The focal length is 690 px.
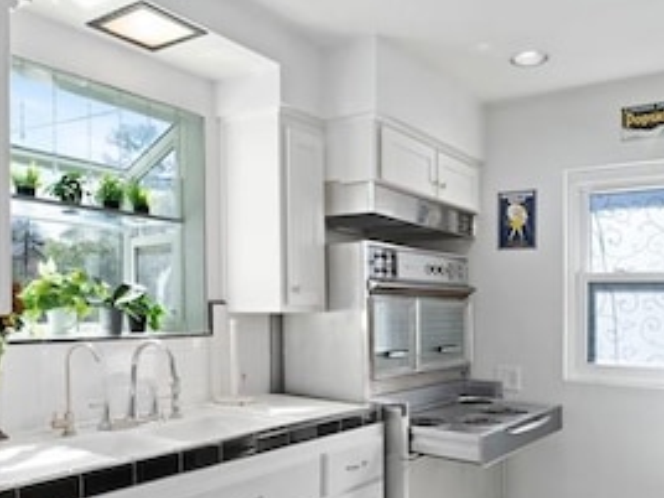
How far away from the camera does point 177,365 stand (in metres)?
2.61

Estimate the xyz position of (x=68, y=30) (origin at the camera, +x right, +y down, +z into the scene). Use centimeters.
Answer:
(-89, -72, 236)

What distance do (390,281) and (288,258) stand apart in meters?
0.52

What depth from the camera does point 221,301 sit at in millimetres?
2825

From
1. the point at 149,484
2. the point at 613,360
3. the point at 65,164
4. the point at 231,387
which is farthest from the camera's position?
the point at 613,360

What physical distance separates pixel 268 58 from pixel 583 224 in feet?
5.95

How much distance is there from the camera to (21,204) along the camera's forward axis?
2.19 m

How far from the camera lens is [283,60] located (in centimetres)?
275

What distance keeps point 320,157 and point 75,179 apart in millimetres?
1042

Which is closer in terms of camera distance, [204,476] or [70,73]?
[204,476]

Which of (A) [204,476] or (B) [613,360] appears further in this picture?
(B) [613,360]

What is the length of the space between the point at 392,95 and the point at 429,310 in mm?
1006

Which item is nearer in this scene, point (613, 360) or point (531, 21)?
point (531, 21)

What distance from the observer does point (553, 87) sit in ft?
11.5

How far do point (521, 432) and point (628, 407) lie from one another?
732mm

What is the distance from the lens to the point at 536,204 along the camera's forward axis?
11.7 ft

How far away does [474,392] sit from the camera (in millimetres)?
3524

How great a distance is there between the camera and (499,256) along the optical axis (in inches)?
144

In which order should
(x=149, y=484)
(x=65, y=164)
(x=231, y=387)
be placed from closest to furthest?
1. (x=149, y=484)
2. (x=65, y=164)
3. (x=231, y=387)

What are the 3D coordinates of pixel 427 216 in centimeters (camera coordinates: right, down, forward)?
(44, -14, 327)

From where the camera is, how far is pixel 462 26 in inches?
109

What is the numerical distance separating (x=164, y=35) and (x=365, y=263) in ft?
3.79

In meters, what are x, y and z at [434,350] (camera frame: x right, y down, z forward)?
(0.49, 0.50, 3.29)
